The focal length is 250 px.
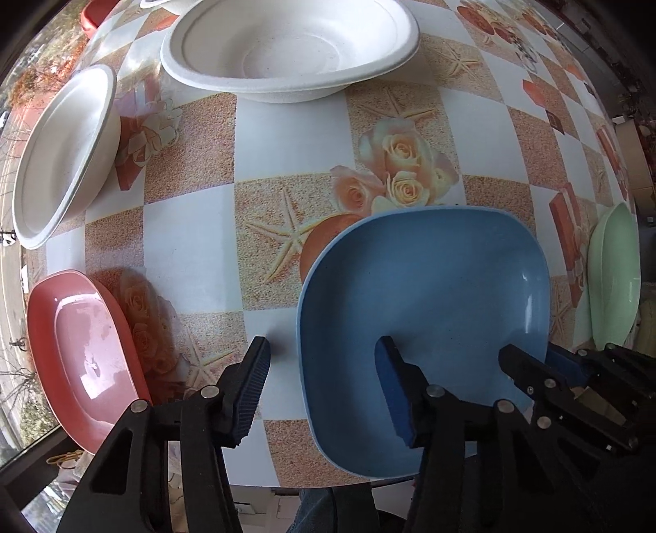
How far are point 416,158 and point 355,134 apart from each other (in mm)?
21

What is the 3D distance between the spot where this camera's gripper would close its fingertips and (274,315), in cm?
6.4

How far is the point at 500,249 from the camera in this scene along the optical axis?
7.1cm

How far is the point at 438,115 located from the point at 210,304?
0.100 metres

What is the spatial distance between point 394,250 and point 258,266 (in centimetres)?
4.0

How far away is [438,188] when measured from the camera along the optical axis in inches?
2.81

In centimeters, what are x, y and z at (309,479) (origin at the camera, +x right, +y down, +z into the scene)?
(-0.5, 8.2, 7.9)

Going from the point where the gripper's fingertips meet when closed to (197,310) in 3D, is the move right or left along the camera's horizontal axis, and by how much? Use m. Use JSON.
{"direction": "left", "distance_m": 0.039}

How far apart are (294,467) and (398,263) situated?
0.276 feet

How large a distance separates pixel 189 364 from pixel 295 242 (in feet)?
0.177

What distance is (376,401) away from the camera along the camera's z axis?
76mm

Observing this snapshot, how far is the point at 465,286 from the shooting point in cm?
7.4

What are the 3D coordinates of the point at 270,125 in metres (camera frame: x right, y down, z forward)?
(-0.016, -0.048, 0.067)

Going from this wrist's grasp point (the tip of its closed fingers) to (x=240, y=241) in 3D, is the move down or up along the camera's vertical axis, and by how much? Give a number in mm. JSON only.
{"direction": "up", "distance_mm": 46}

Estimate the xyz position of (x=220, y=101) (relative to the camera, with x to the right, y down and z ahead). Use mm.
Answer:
(-34, -61, 65)

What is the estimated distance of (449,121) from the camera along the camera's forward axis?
6.9 cm

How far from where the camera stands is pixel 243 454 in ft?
0.255

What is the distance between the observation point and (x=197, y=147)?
0.067m

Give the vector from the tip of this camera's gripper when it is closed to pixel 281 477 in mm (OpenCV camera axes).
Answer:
(-16, 45, -52)

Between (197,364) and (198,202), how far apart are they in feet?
0.171

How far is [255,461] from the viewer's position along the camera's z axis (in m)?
0.078

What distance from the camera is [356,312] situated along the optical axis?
2.93 inches
